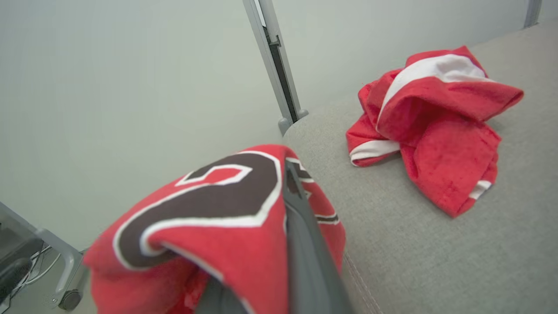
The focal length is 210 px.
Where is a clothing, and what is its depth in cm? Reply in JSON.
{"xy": [446, 157], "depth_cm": 21.5}
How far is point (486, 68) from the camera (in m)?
0.370
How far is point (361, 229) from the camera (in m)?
0.237
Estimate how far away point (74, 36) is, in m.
0.498
